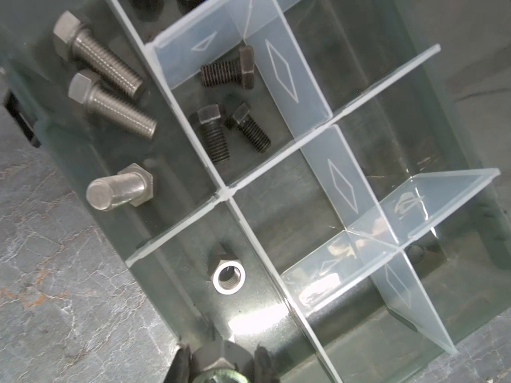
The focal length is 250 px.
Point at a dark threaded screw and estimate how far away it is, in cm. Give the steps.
Position in the image: (239, 120)
Edge pixels: (233, 111), (269, 147)
Apparent size = sqrt((269 - 233)**2 + (147 - 111)**2) = 51 px
Actual size ~ 3.2 cm
Depth = focal length * actual size / apparent size = 250 * 3.2 / 51 = 15.7 cm
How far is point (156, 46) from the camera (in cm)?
11.1
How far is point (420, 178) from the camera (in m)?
0.17
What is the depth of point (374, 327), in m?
0.18
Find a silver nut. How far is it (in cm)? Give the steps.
Position in the image: (226, 271)
Edge pixels: (222, 255), (232, 293)
Apparent size = sqrt((232 - 222)**2 + (293 - 255)**2) = 39 px
Actual size ~ 2.5 cm
Depth = focal length * actual size / apparent size = 250 * 2.5 / 39 = 16.0 cm
